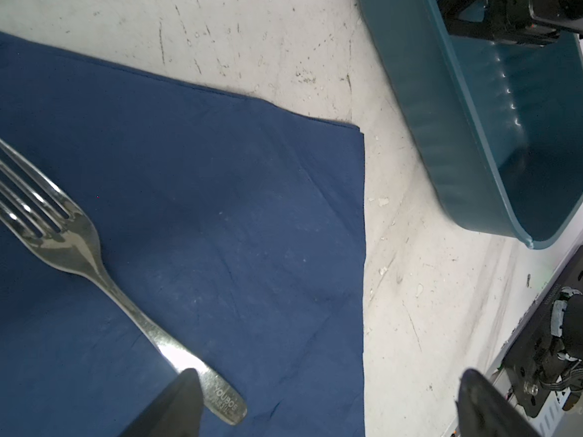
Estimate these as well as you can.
> From the camera, how far is the spot at pixel (x=62, y=160), in centimetres? Digits only.
16.2
> From the camera, how far is the spot at pixel (x=173, y=341), in centimetres? Digits only.
18.1
> From the camera, how far is the spot at pixel (x=465, y=303), in centimetres? Digits only.
28.0
> From the camera, how far is the spot at pixel (x=110, y=296), in centimetres? Digits only.
17.1
> From the camera, how far is the spot at pixel (x=433, y=177), in centimetres? Digits only.
25.2
> From the camera, how far is the spot at pixel (x=133, y=393), in centimetres? Digits only.
17.5
